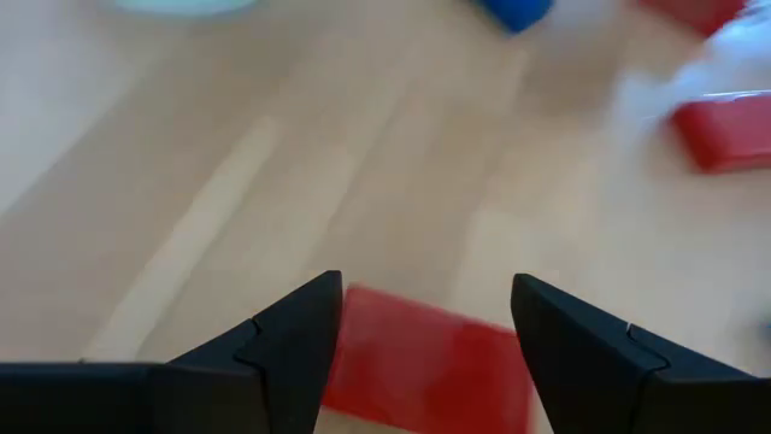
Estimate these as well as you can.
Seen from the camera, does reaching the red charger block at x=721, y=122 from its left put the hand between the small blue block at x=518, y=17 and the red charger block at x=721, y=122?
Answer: Yes.
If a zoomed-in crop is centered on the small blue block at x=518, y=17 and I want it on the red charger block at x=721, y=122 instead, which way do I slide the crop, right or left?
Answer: Right.
